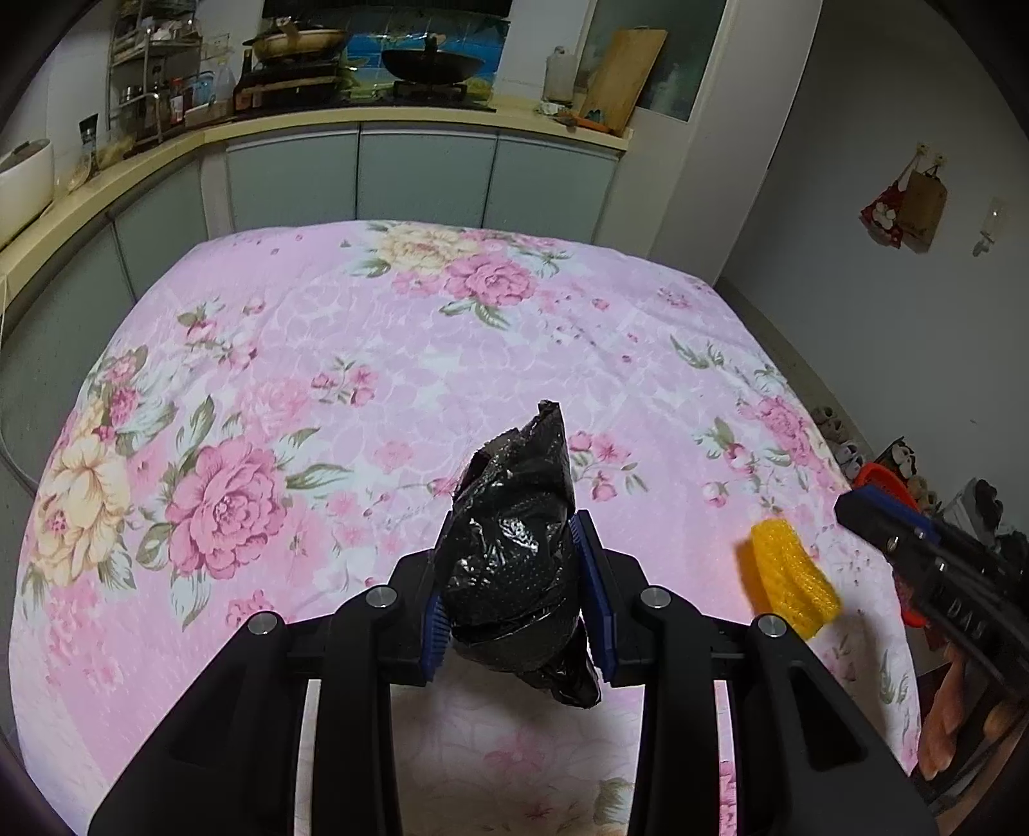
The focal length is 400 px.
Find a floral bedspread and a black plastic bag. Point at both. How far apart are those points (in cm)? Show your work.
Floral bedspread: at (276, 427), depth ≈ 19.6 cm
Black plastic bag: at (505, 558), depth ≈ 8.0 cm
Offset across the image ≈ 13.5 cm
Depth offset = 19.6 - 8.0 = 11.6 cm
Total distance = √(offset across the image² + depth offset²) = √(13.5² + 11.6²) = 17.8 cm
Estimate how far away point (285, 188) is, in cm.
76.5
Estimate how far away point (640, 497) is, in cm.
21.8
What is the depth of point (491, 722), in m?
0.13
